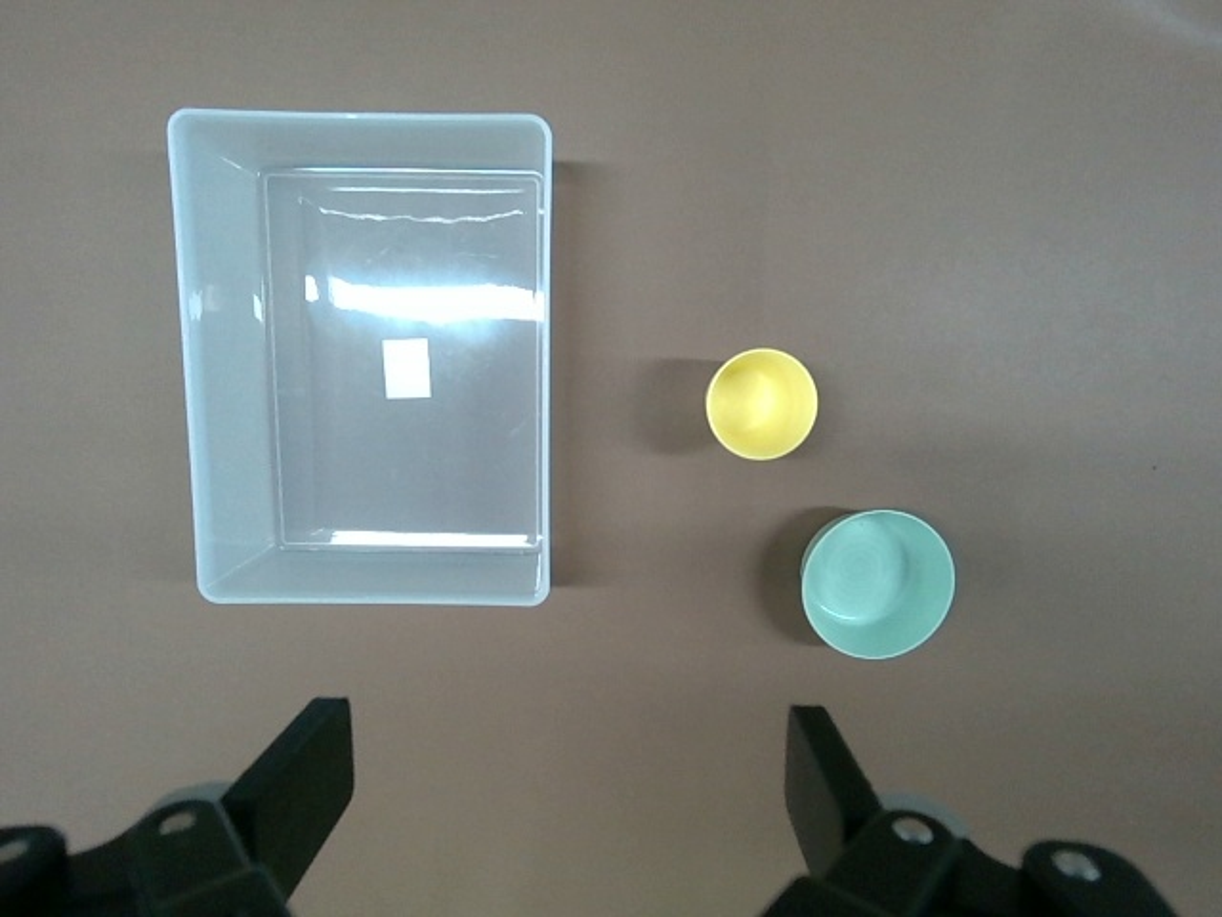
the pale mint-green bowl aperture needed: 4.6 inches
